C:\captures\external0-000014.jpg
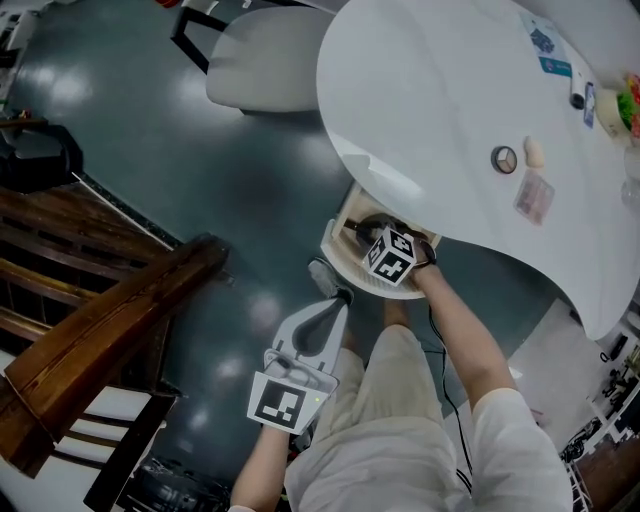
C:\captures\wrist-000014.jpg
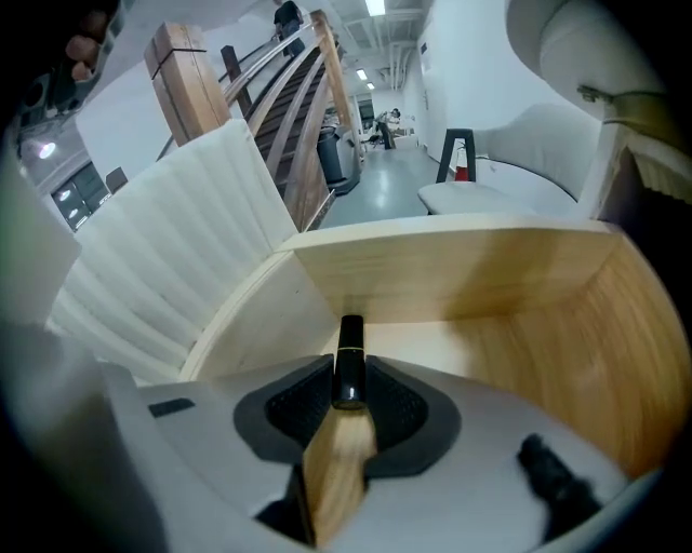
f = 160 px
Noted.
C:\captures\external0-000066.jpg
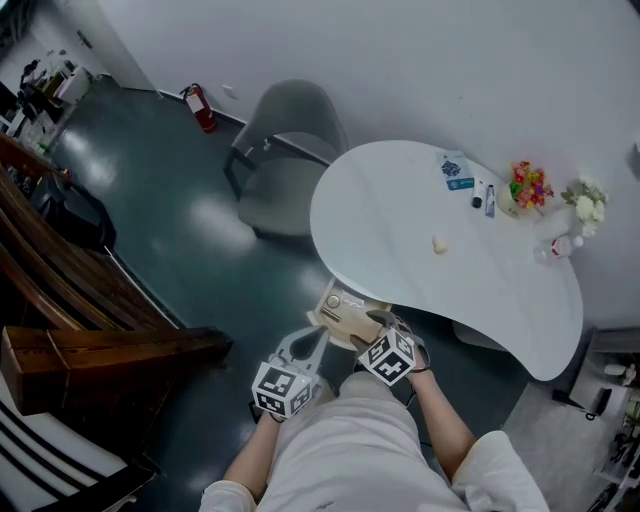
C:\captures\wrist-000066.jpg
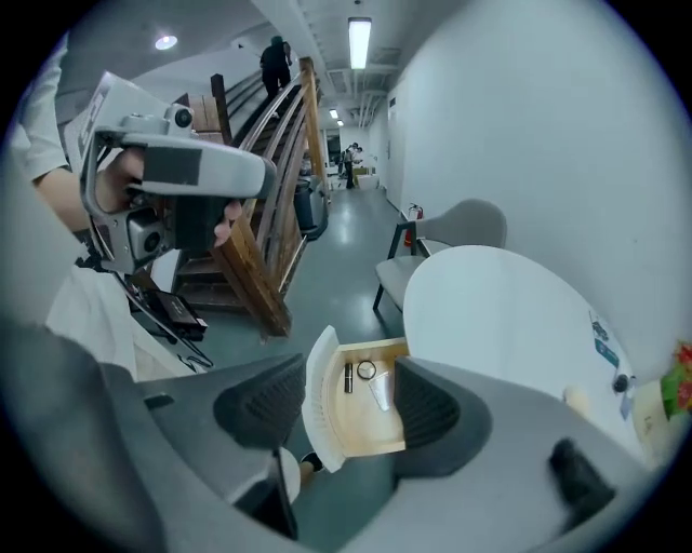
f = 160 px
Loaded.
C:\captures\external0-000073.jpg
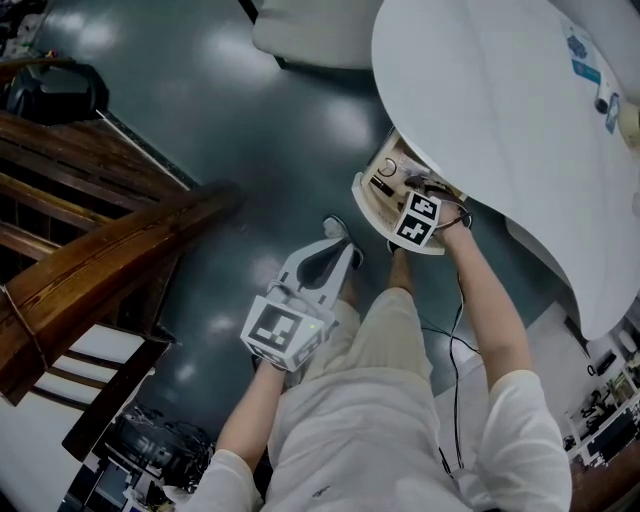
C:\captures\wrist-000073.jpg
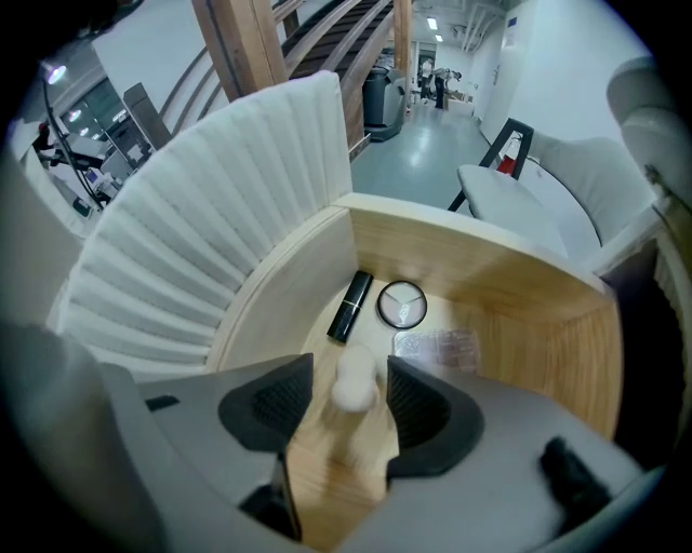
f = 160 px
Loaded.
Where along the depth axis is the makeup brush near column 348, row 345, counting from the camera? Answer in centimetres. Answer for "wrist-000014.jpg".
Its depth is about 12.3 cm.

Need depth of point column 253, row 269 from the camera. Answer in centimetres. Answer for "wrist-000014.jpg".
Somewhere near 8.4 cm.

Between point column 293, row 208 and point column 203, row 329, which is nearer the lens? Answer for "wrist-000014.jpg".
Pretty sure it's point column 203, row 329.

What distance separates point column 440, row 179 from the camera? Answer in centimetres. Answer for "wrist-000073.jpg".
I'd estimate 107.4 cm.

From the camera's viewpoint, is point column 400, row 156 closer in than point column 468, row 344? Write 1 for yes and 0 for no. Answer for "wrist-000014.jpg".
0

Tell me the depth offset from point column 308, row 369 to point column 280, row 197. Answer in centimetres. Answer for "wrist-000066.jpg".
It's 106.4 cm farther away.

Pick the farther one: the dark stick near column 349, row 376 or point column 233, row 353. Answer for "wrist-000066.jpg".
The more distant is point column 233, row 353.

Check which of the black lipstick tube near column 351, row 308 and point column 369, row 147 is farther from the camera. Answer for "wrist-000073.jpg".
Point column 369, row 147 is the more distant one.

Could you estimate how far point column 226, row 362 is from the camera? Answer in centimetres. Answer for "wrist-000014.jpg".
I'd say 6.5 cm.

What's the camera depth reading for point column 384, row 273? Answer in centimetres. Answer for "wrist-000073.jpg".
Point column 384, row 273 sits about 16.2 cm away.

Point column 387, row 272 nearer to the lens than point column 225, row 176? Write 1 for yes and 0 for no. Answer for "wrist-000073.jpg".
0

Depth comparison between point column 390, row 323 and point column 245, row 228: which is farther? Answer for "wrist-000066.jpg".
I think point column 390, row 323.

